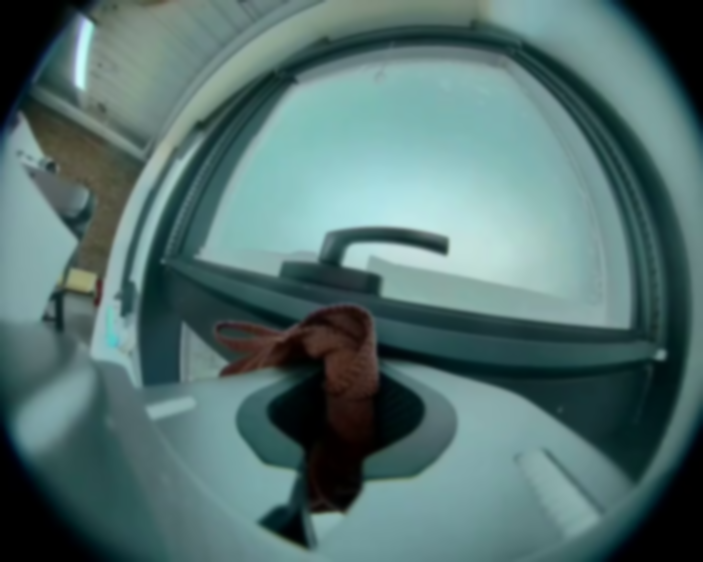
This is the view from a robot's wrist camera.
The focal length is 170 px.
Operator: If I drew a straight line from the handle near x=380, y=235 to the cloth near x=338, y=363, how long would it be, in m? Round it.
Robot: about 0.12 metres
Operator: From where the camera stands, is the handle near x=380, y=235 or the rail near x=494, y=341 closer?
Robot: the rail
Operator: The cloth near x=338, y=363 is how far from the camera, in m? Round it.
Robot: about 0.08 metres
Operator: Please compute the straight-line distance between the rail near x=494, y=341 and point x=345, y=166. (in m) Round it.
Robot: about 0.29 metres
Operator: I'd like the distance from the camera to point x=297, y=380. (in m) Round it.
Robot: about 0.07 metres
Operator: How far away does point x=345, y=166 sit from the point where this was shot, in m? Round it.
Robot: about 0.24 metres
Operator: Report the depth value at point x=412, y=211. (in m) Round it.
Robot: about 0.19 metres
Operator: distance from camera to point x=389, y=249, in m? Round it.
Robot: about 0.19 metres
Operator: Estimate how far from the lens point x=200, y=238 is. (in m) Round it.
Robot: about 0.33 metres
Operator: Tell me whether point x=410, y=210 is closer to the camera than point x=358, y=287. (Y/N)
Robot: N
